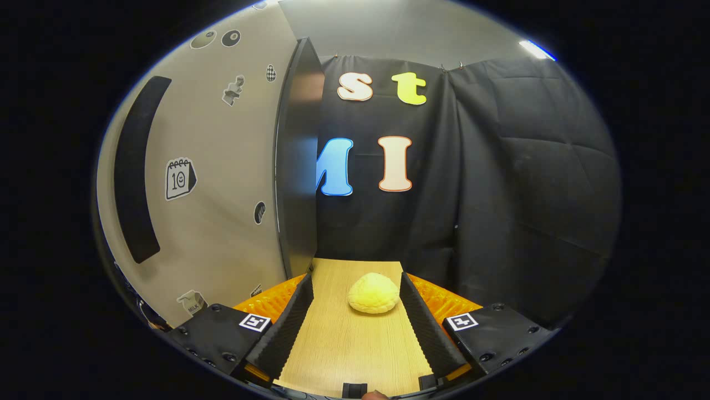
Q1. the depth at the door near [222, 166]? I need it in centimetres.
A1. 18.1

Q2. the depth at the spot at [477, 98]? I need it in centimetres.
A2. 56.2

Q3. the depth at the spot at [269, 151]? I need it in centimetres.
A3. 30.2

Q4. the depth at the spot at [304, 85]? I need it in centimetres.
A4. 36.3

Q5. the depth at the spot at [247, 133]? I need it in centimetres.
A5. 22.2

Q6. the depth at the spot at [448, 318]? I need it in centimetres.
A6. 6.5

